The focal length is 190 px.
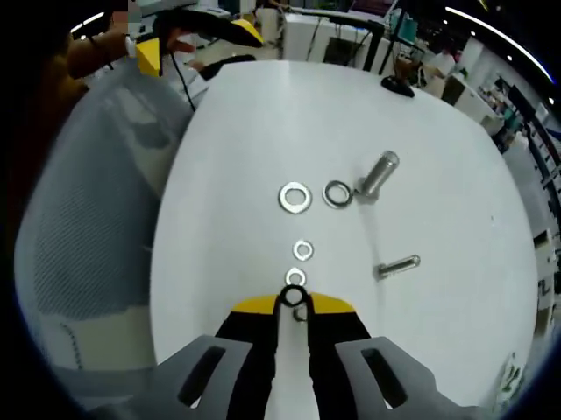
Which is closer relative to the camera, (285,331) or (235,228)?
(285,331)

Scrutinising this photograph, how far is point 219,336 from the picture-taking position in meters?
0.06

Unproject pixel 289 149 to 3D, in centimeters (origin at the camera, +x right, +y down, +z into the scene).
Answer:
(0.4, -8.2, 22.6)

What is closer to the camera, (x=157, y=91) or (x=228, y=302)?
(x=228, y=302)

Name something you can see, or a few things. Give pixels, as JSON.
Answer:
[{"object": "grey mesh chair", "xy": [97, 227]}]

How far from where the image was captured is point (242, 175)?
0.21 meters

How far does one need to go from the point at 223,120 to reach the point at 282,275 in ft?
0.78

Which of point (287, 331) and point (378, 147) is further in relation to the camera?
point (378, 147)

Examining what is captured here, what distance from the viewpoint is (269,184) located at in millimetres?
202

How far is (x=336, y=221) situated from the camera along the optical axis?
7.37 inches

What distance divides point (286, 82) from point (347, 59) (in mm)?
2105

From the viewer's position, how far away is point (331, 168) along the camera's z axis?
0.22 m

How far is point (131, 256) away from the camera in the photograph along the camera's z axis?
0.15 metres

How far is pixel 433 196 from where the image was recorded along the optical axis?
0.21 m

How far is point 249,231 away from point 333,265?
0.09 m

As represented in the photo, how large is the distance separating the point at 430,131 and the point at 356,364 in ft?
1.48

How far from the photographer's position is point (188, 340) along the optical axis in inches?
5.02

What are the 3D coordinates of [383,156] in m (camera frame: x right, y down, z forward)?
(0.087, -0.052, 0.146)
